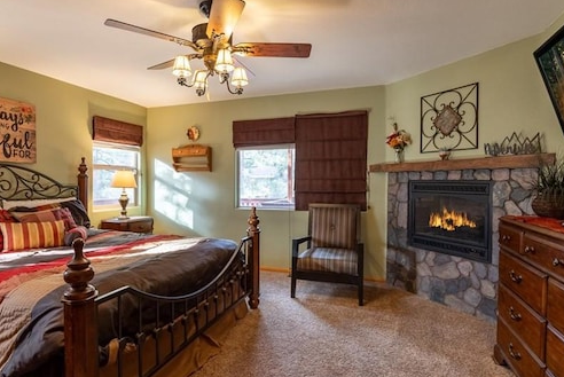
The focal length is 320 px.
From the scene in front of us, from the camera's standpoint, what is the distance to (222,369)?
6.93ft

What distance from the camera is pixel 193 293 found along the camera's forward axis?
2125 millimetres

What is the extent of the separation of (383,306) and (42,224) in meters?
3.21

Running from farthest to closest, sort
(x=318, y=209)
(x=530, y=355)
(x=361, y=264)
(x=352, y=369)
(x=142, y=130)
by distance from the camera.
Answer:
(x=142, y=130) → (x=318, y=209) → (x=361, y=264) → (x=352, y=369) → (x=530, y=355)

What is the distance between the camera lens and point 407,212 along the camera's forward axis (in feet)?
12.2

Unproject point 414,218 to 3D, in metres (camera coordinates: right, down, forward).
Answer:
(1.49, 0.34, 3.66)

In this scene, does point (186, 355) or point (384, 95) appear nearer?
point (186, 355)

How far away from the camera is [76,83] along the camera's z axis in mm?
3805

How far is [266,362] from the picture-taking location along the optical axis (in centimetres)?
221

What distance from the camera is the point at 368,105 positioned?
4.08 meters

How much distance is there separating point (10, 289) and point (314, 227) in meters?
2.96

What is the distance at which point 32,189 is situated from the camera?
11.2ft

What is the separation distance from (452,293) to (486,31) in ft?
7.93

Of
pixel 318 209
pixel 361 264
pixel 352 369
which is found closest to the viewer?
pixel 352 369

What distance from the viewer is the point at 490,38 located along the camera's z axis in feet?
9.03

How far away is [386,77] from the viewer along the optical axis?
12.3 feet

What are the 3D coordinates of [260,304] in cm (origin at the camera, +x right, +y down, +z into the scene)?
(-22, 117, 325)

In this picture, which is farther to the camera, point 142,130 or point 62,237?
point 142,130

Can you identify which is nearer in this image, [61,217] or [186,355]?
[186,355]

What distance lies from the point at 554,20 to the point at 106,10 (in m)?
3.28

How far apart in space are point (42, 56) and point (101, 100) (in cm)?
122

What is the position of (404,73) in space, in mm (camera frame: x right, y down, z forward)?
(1368, -1291, 3633)

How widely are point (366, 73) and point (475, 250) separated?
2.15 metres
